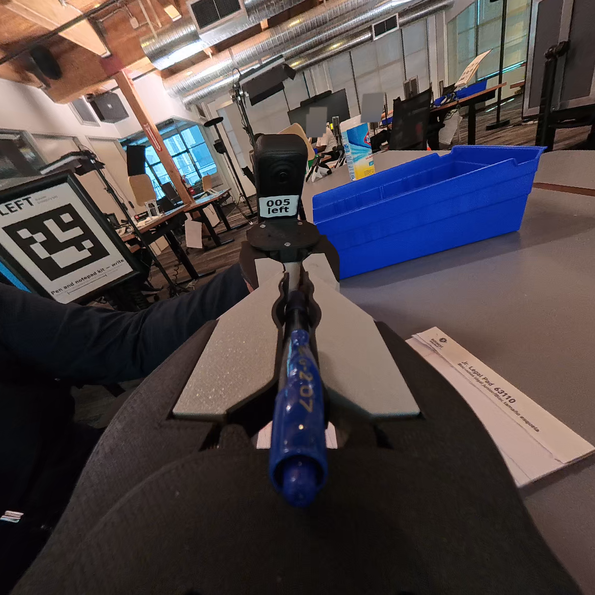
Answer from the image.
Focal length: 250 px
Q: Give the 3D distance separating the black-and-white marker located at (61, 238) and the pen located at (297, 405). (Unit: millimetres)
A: They're about 887 mm apart.
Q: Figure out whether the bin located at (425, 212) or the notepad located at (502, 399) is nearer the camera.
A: Should be the notepad.
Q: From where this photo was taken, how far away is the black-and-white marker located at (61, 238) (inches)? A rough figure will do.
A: Its depth is about 26 in.
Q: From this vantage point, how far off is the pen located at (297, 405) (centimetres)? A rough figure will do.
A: Depth: 5 cm.
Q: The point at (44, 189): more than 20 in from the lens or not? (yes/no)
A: yes
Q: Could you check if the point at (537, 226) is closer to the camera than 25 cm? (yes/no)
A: no
